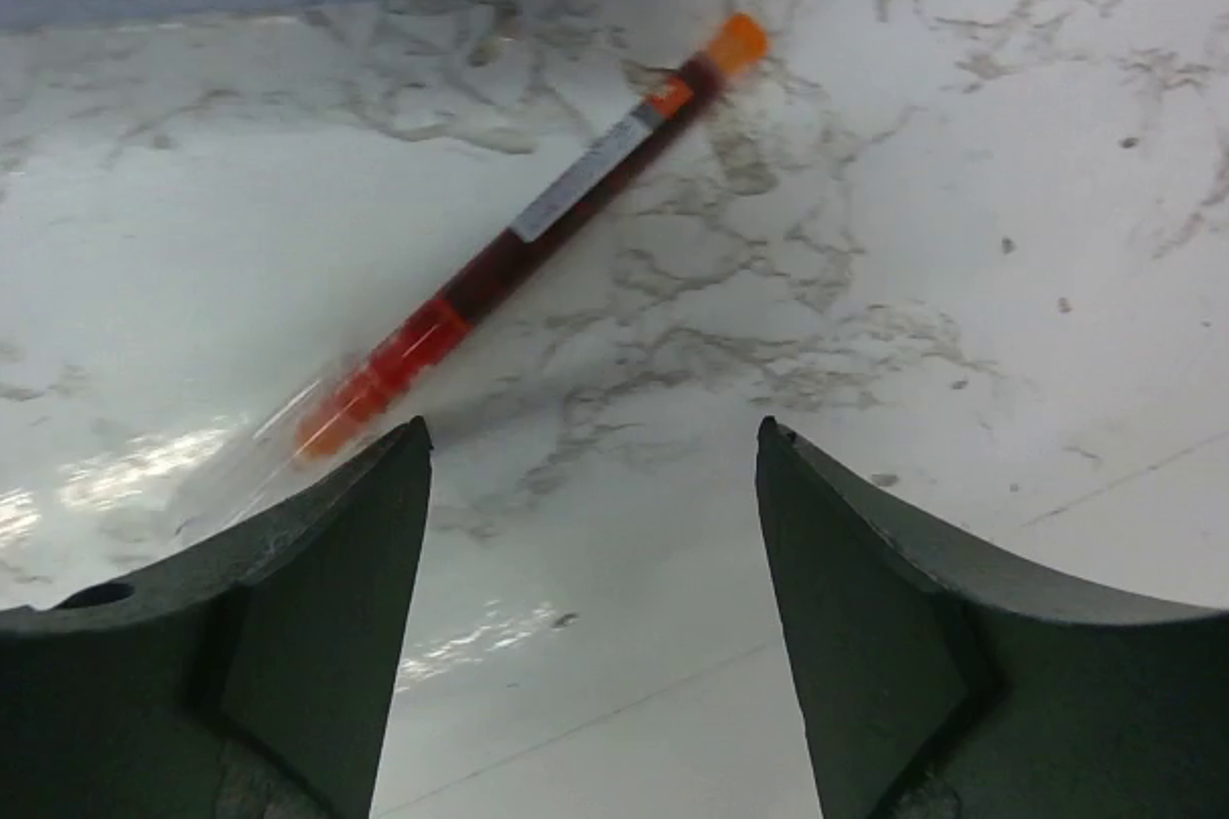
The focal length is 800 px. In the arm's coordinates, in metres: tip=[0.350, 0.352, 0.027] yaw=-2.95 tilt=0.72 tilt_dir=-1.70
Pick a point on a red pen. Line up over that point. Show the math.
Red pen: pixel (641, 134)
Where the gripper would land: (574, 425)
Offset right in the image: about 0.012 m
Offset up in the image: about 0.057 m
Image right, in the arm's axes = (cos(yaw), sin(yaw)) = (cos(-2.95), sin(-2.95)) = (-0.982, -0.190)
Image up, in the arm's axes = (-sin(yaw), cos(yaw)) = (0.190, -0.982)
Move = offset right * image right + offset up * image up = 0.012 * (-0.982, -0.190) + 0.057 * (0.190, -0.982) = (-0.001, -0.058) m
Target = tip + move = (0.350, 0.352) + (-0.001, -0.058) = (0.349, 0.294) m
Length of the move = sqrt((-0.001)^2 + (-0.058)^2) = 0.058 m
Lined up already (within 0.02 m)? 0.058 >= 0.02, so no
